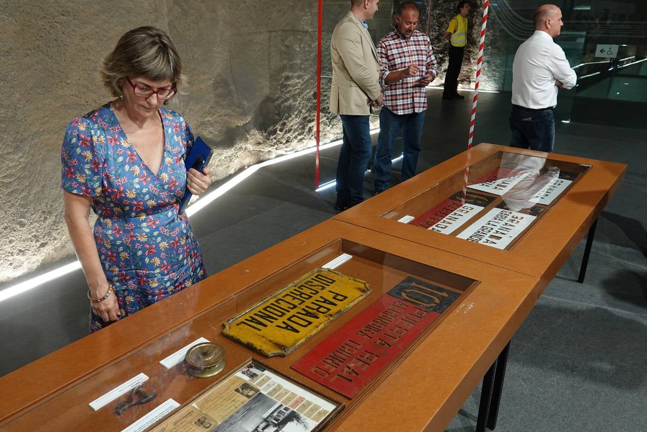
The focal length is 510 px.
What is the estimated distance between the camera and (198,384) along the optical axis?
1.18m

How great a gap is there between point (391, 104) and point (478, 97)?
69.3 inches

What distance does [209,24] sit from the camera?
4.52m

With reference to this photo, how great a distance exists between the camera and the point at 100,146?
5.09 ft

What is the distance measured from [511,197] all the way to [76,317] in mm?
2422

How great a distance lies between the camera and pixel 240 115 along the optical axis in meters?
5.20

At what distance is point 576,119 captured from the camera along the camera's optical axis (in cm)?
717

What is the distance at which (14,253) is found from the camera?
314 cm

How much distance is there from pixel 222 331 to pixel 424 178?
1.62 meters

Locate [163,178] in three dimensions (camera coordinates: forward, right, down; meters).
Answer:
(1.67, -0.53, -0.12)

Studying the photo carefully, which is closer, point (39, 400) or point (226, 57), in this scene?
point (39, 400)

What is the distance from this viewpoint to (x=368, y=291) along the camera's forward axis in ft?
5.18

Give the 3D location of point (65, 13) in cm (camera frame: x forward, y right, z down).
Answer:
(309, -158, -124)

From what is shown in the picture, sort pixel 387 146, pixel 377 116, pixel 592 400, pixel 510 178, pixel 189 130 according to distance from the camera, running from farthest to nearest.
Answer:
pixel 377 116
pixel 387 146
pixel 510 178
pixel 592 400
pixel 189 130

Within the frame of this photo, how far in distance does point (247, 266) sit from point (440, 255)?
682mm

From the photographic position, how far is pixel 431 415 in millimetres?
1084

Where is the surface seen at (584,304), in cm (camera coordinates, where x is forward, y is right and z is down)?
(304, 153, 52)

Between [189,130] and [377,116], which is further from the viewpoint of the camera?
[377,116]

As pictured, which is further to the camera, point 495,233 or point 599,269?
point 599,269

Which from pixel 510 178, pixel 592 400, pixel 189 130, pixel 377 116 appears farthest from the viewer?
pixel 377 116

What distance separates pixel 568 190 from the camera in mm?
2558

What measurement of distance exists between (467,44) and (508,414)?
7258 mm

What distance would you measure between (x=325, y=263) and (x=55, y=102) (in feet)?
7.78
